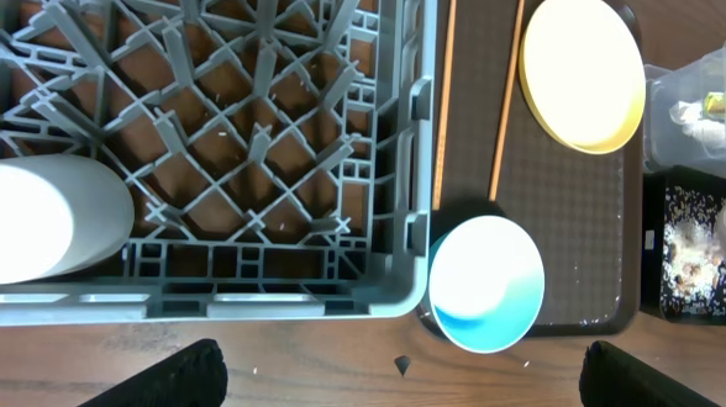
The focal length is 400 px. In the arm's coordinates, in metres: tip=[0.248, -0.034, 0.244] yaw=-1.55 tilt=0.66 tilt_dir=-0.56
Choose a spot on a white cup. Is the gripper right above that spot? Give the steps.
White cup: at (67, 207)
Spot straight below the gripper: (287, 295)
Gap right in the picture ≈ -0.110 m
Gap up in the picture ≈ 0.047 m
Picture right, in the arm's axes = (cos(yaw), sin(yaw)) = (cos(-1.55), sin(-1.55)) = (0.021, -1.000)
Picture up, in the arm's axes = (-sin(yaw), cos(yaw)) = (1.000, 0.021)
Move = gap right * picture right + gap up * picture up = -0.110 * (0.021, -1.000) + 0.047 * (1.000, 0.021) = (0.045, 0.111) m
Target = tip + move = (0.248, -0.034) + (0.045, 0.111) = (0.293, 0.077) m
Length of the move = sqrt(0.045^2 + 0.111^2) = 0.120 m
Lined up (within 0.02 m)? 0.120 >= 0.02, so no
